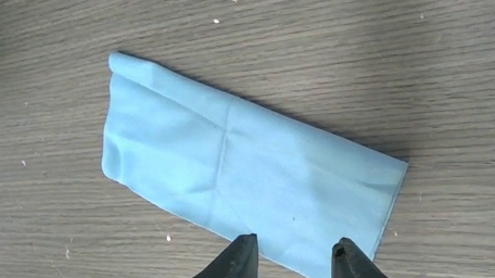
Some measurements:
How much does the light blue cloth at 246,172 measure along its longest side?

Around 137 millimeters.

